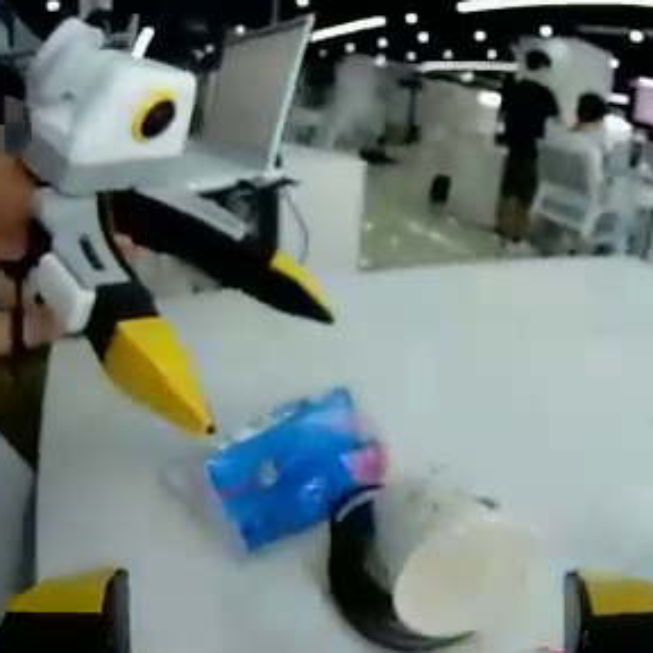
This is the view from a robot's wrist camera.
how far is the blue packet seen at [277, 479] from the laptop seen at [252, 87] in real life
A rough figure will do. About 26 in
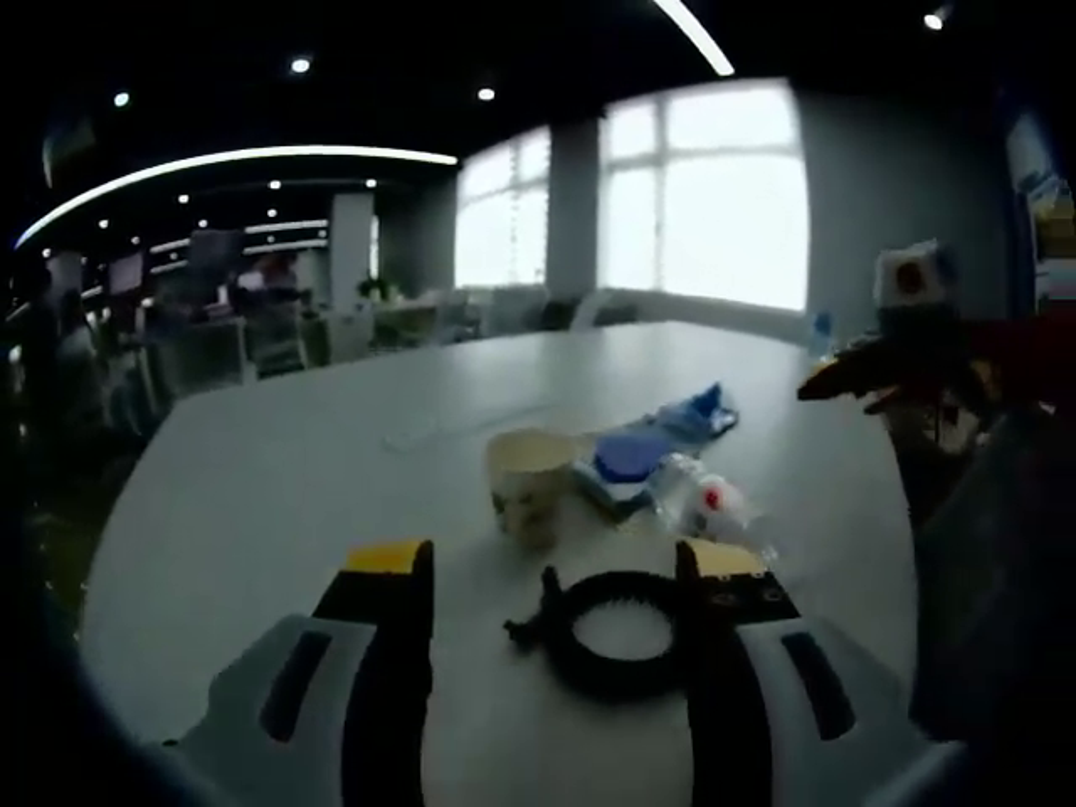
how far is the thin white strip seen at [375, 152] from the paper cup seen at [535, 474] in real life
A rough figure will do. About 177 in
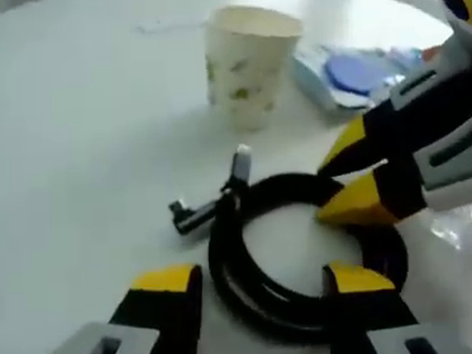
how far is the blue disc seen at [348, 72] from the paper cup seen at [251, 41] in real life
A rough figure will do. About 7 in
